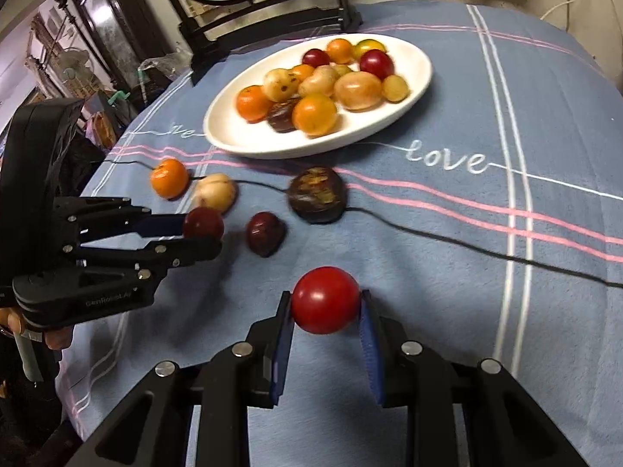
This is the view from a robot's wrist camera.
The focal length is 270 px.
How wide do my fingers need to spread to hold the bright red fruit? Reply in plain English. Just about 2.9 cm.
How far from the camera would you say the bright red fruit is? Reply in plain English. Maybe 10.5 cm.
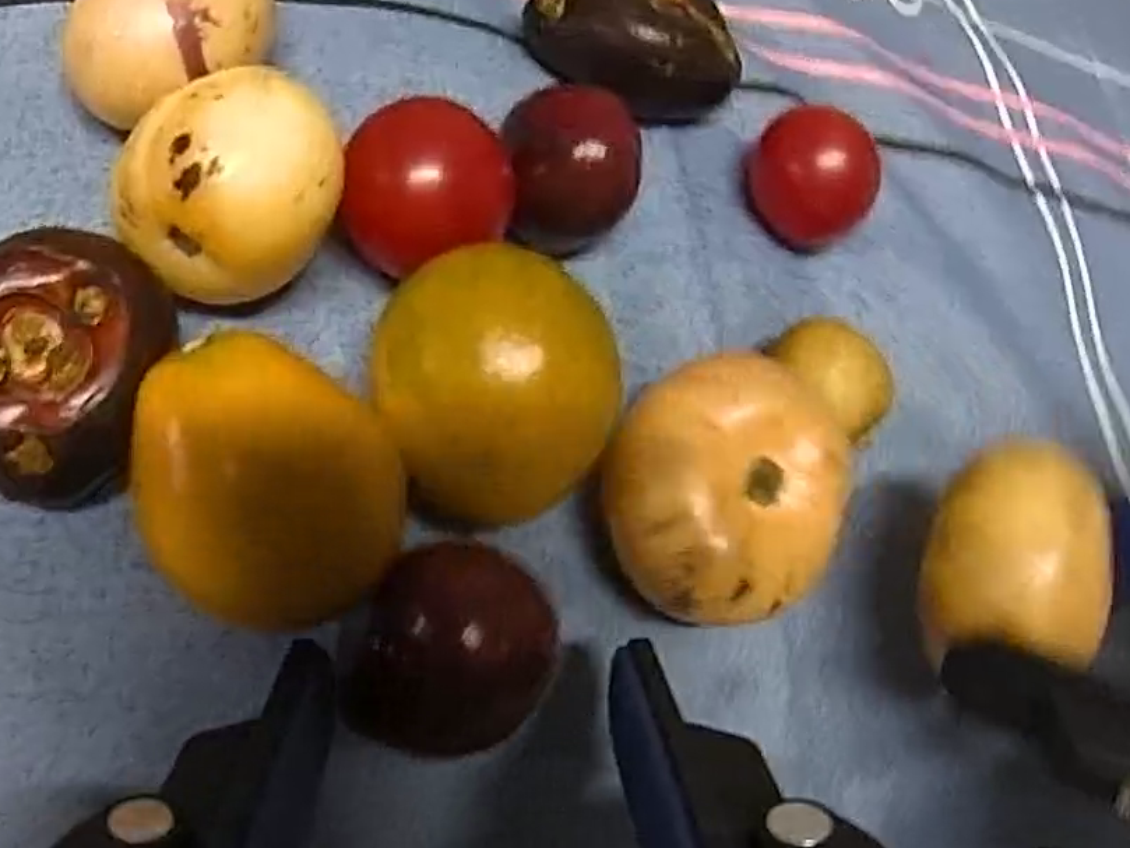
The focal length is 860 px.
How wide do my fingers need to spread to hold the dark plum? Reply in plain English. Just about 2.7 cm.
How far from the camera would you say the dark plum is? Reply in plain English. Maybe 11.1 cm.
